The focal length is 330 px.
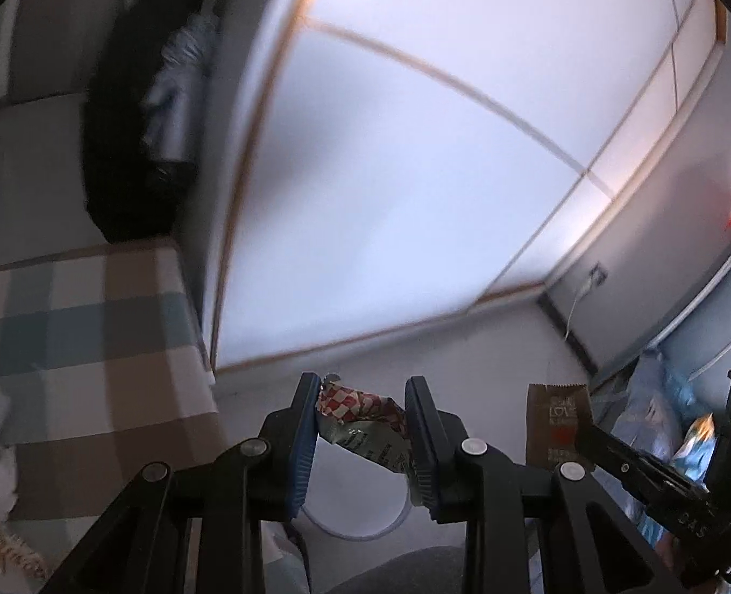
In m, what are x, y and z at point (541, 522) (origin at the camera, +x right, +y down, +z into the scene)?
(0.044, 0.055, 0.059)

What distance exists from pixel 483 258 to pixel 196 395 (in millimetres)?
671

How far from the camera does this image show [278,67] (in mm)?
204

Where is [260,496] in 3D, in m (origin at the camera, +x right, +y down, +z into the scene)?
(-0.024, 0.045, 0.063)

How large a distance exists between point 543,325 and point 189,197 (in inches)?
59.39

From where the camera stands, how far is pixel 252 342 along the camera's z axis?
1.723ft

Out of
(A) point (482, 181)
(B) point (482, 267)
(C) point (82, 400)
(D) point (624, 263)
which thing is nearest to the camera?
(C) point (82, 400)

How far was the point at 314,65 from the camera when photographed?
8.58 inches

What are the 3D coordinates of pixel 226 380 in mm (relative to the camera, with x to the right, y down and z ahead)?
(-259, 155, 566)

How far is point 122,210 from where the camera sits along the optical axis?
1.138 ft

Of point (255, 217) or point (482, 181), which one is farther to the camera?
point (482, 181)

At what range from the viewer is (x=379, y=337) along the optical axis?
79.2 centimetres

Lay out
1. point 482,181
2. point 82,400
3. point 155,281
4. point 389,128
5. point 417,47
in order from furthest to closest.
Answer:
point 482,181 > point 389,128 > point 155,281 > point 417,47 > point 82,400

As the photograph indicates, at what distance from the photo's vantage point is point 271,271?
16.13 inches

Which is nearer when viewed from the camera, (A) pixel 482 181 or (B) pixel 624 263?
(A) pixel 482 181

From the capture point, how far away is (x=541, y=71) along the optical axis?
317 mm

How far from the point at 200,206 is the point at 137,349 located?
188 millimetres

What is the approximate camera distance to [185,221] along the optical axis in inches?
16.19

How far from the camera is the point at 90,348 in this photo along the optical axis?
0.669 ft

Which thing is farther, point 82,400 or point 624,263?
point 624,263

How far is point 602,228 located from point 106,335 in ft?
5.439

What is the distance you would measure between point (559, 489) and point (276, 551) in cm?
20.8

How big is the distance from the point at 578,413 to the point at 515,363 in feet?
3.519
